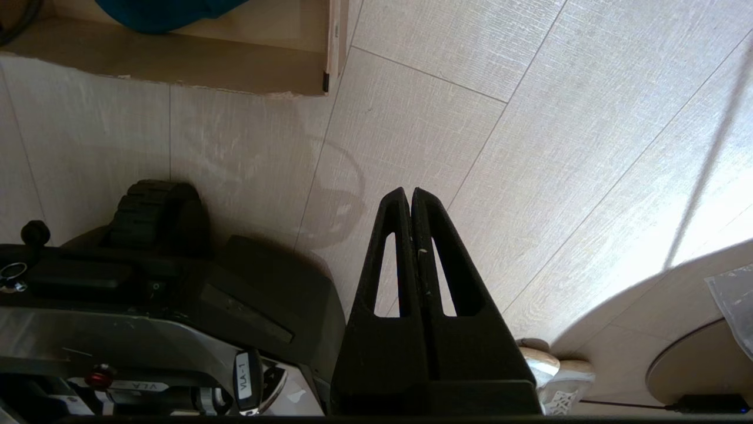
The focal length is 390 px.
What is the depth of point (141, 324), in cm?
35.6
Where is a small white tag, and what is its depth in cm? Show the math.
Position in the image: (242, 360)
Opposite edges: (241, 354), (245, 398)
Span in the image = √((245 − 241)² + (398 − 354)²) = 44 px
Physical span ≈ 4.0 cm
Depth = focal length × physical span / span in the image = 390 × 4.0 / 44 = 35.5 cm
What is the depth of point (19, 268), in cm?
38.5
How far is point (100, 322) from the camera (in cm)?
35.7
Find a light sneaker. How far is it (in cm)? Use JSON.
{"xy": [566, 389], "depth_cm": 76.5}
